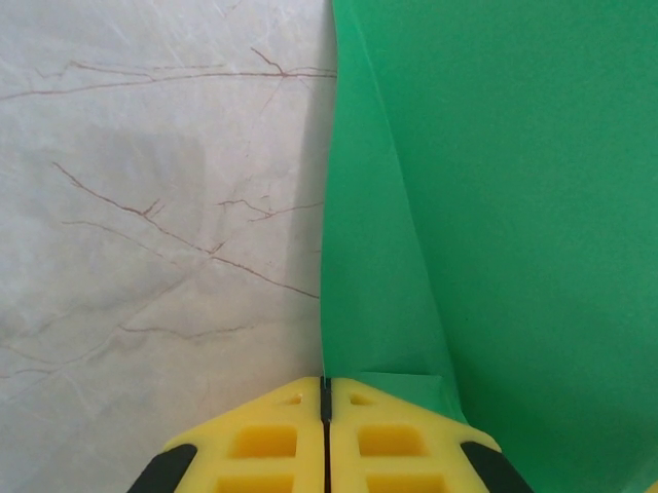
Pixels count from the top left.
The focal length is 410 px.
Q: Is the separation between the surface at (321,63) and the camera under 6 inches? Answer in JSON.
A: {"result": true}
Q: Is the separation between the surface at (547,294) and the camera under 4 inches? Answer in JSON.
A: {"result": true}
Q: Is the separation between the surface at (156,362) and the camera under 1 inch? Answer in JSON.
A: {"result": false}
Q: Is the separation between the surface at (615,225) and the camera under 4 inches? Answer in JSON.
A: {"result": true}
Q: Is the separation between the surface at (226,229) and the camera under 1 inch? Answer in JSON.
A: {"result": false}
Q: Is the separation between the surface at (429,61) and the camera under 4 inches? Answer in JSON.
A: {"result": true}
Q: I'd like the distance from the camera to the surface at (21,141). Report lengths in inches. Answer in JSON.
A: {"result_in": 2.6}
Q: Taking depth into account, what's the distance between the surface at (21,141) and the surface at (321,63)? Report lengths in inches. Answer in JSON.
A: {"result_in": 2.3}
